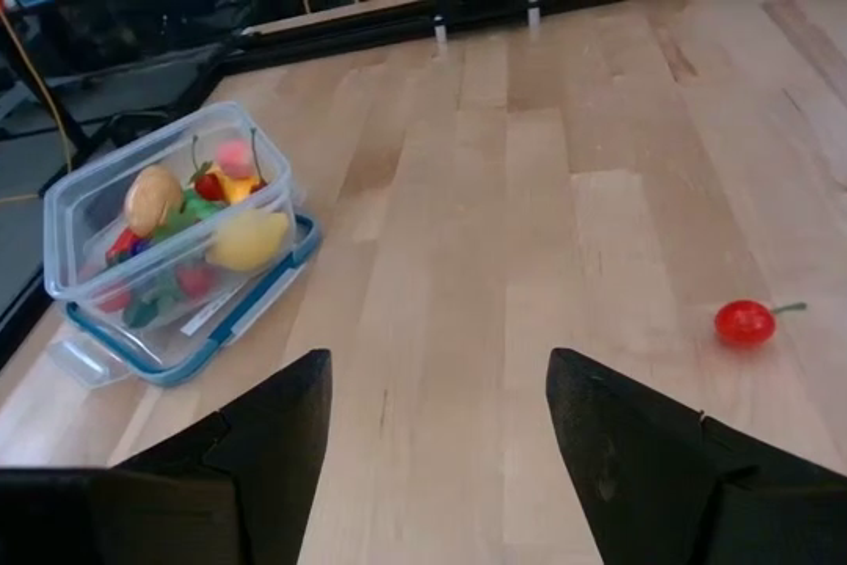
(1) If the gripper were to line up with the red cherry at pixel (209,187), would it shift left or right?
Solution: left
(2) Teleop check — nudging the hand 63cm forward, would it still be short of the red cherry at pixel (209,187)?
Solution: no
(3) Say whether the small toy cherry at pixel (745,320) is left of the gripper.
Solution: no
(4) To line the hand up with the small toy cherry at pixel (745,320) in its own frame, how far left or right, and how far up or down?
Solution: 16.4cm to the right, 4.3cm down
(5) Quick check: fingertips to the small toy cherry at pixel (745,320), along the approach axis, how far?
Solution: 12.8cm
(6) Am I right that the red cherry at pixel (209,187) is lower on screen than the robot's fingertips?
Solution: no
